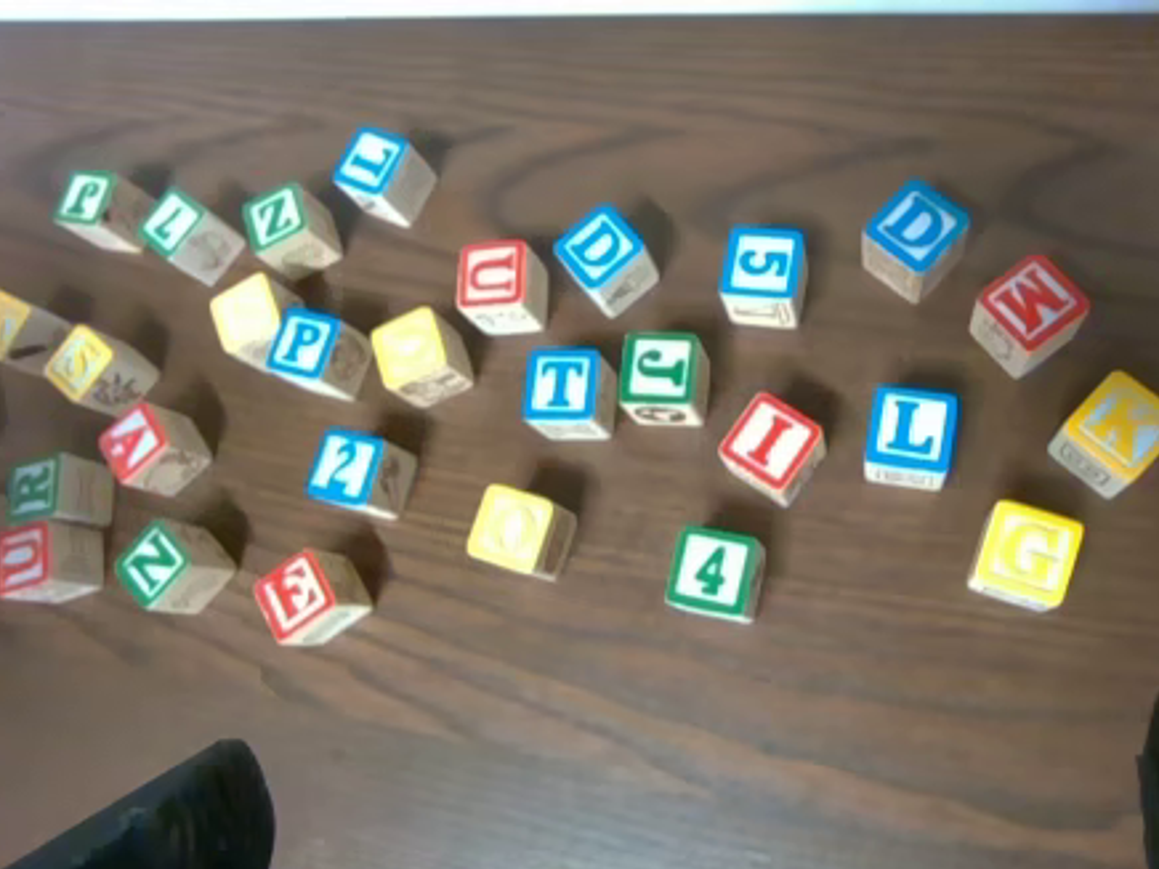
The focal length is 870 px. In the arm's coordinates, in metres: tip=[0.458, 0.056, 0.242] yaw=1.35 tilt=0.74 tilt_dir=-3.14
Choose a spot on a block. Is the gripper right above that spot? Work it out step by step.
Block: at (1115, 437)
Going straight down, the gripper lands at: (809, 752)
Error right in the picture: about 0.111 m
Error up in the picture: about 0.107 m
Picture right, in the arm's axes = (cos(yaw), sin(yaw)) = (cos(1.35), sin(1.35)) = (0.219, 0.976)
Picture up, in the arm's axes = (-sin(yaw), cos(yaw)) = (-0.976, 0.219)
Move = error right * picture right + error up * picture up = 0.111 * (0.219, 0.976) + 0.107 * (-0.976, 0.219) = (-0.080, 0.132) m
Goal = tip + move = (0.458, 0.056) + (-0.080, 0.132) = (0.378, 0.188) m
Length of the move = sqrt((-0.080)^2 + 0.132^2) = 0.154 m
Lined up (within 0.02 m)? 0.154 >= 0.02, so no
